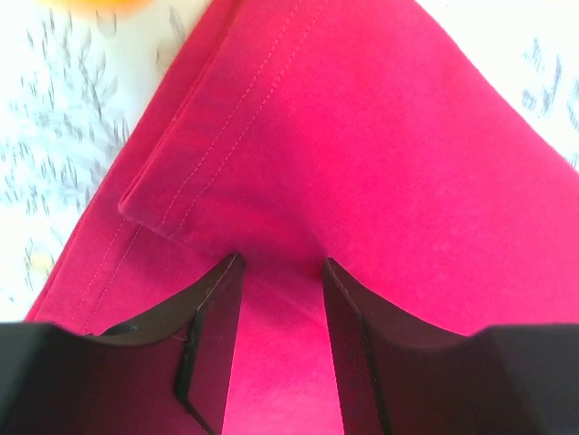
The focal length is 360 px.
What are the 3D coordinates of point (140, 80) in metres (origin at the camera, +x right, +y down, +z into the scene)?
(-0.052, -0.047, 0.123)

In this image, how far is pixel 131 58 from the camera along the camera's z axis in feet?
0.393

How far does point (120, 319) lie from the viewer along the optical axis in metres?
0.151

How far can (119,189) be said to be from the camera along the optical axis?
0.439ft

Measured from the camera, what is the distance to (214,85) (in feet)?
0.407

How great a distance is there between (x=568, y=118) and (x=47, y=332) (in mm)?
177

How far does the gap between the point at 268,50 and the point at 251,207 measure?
5.6 centimetres

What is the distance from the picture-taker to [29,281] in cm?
14.7

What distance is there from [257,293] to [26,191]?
0.323 ft

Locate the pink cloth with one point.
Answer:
(363, 136)

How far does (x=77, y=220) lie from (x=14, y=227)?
2.5cm

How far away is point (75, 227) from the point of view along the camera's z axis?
0.139m

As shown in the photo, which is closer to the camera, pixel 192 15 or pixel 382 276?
pixel 192 15

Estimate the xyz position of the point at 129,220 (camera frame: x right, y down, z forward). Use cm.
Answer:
(-6.2, 0.1, 13.7)

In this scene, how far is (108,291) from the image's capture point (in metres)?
0.146

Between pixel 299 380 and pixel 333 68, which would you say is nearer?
pixel 333 68

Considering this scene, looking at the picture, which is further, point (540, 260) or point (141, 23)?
point (540, 260)

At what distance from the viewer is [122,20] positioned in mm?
116
